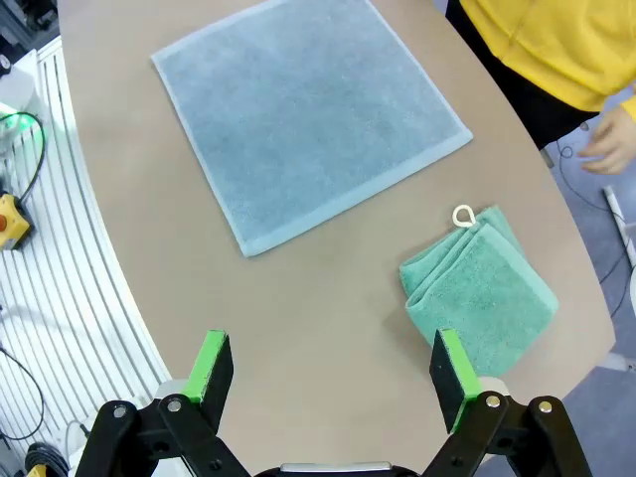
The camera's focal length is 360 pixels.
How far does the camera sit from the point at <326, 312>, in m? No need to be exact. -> 0.42 metres
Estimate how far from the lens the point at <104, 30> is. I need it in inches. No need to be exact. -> 18 inches
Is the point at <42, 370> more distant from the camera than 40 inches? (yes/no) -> No
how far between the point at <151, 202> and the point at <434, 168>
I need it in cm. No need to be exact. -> 37 centimetres
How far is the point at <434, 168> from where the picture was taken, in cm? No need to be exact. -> 45 centimetres
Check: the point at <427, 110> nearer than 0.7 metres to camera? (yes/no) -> Yes
